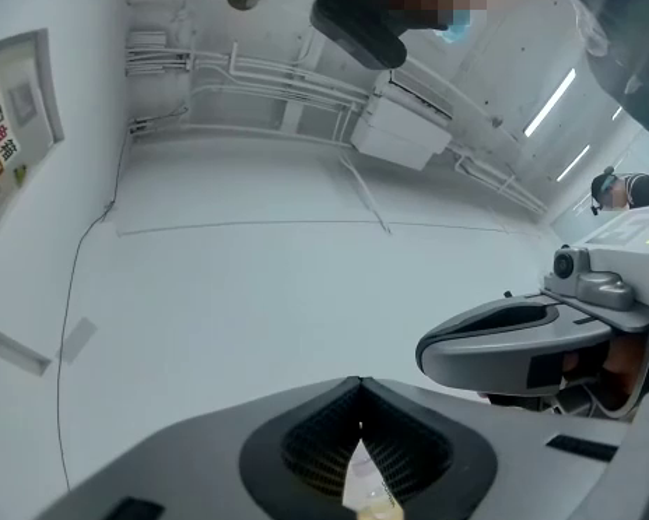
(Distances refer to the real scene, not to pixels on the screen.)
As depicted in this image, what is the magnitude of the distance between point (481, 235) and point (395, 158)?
1398 millimetres

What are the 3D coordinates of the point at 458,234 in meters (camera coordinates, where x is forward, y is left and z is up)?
(1.908, -1.360, 0.285)

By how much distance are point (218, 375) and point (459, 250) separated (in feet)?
6.539

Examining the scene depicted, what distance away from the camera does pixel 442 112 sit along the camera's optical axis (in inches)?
65.23

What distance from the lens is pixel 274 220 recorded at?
126.6 cm

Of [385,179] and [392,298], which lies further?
[385,179]

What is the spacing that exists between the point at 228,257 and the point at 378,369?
88.3 cm

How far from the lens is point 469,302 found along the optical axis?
131.4 centimetres

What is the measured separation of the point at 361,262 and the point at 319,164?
1.106 m

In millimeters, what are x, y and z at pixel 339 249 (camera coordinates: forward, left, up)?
(1262, -86, 63)

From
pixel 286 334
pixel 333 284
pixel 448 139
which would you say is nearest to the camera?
pixel 286 334

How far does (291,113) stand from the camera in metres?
1.672

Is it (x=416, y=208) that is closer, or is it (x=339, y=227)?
(x=339, y=227)

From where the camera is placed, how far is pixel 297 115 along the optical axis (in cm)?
169.4

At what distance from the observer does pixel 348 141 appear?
198.5 cm

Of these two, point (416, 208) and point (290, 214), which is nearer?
point (290, 214)

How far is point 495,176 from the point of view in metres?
2.462

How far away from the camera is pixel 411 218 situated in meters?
1.764

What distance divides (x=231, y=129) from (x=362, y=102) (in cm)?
114.4

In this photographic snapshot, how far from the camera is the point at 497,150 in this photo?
2740 millimetres

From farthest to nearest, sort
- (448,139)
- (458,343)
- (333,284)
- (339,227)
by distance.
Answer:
(448,139)
(339,227)
(333,284)
(458,343)

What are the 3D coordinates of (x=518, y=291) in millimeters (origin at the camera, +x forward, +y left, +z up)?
(1670, -2033, -314)

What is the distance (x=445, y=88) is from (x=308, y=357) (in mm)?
2968
